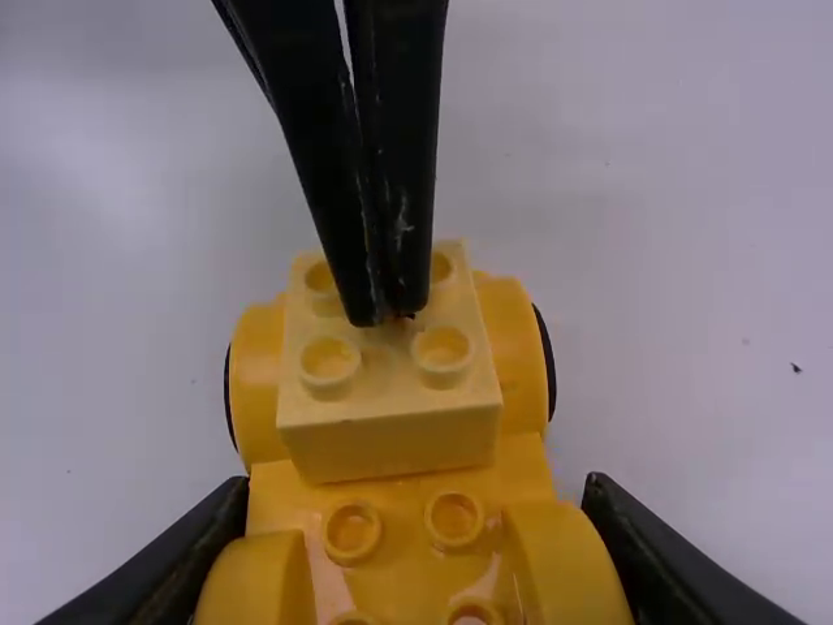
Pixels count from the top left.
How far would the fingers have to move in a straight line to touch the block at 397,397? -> 30mm
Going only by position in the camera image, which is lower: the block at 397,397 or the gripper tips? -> the gripper tips
